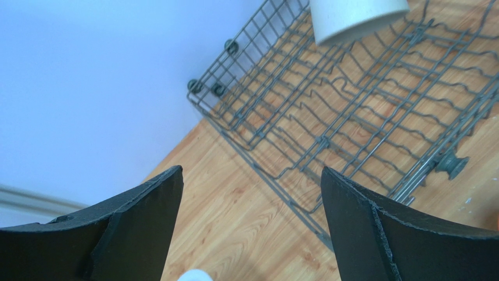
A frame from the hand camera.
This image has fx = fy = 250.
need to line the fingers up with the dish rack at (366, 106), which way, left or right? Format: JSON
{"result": "right"}
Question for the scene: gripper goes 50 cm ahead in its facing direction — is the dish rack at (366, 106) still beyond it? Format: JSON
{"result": false}
